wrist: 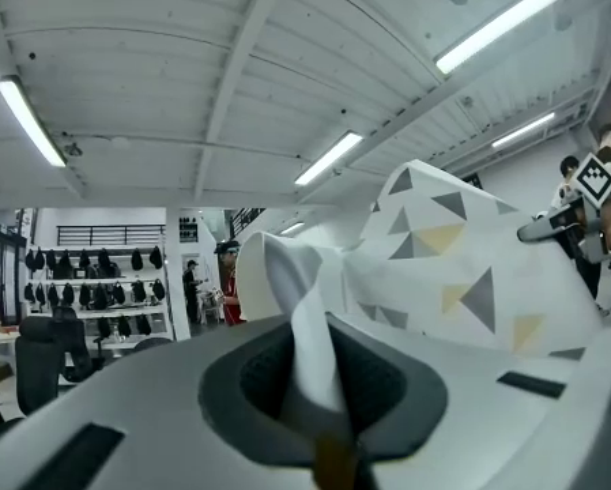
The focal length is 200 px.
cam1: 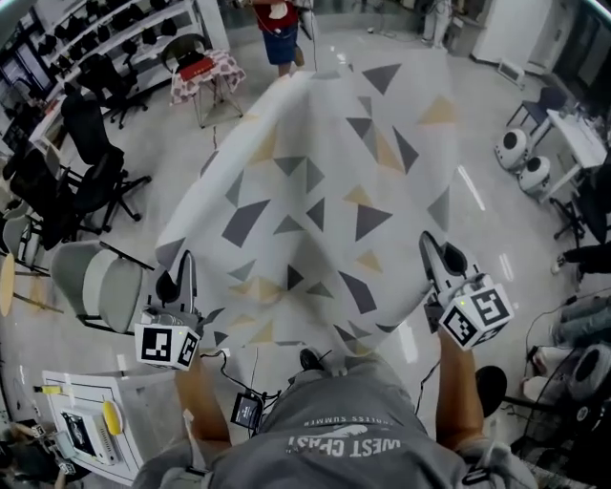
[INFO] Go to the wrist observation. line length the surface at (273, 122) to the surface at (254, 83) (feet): 2.0
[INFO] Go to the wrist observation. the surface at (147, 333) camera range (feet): 7.2
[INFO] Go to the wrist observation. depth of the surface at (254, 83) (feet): 4.8
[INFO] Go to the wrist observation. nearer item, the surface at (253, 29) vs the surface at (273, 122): surface at (253, 29)
